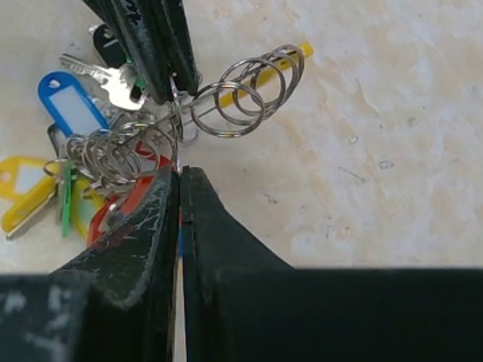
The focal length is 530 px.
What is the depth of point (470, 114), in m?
0.353
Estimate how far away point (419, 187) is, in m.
0.322
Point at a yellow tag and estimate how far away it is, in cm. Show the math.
Location: (15, 175)
Opposite edges: (19, 156), (19, 198)
Apparent span = 198 - 156 = 42 px
Real span ≈ 2.1 cm
Distance from the camera = focal length * real span / apparent span = 530 * 2.1 / 42 = 26.5 cm
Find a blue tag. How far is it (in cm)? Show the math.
Location: (62, 95)
Opposite edges: (54, 118), (86, 95)
Apparent span = sqrt((86 - 54)^2 + (118 - 95)^2) = 39 px
Real span ≈ 2.1 cm
Distance from the camera = focal length * real span / apparent span = 530 * 2.1 / 39 = 28.5 cm
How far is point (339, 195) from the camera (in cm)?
30.6
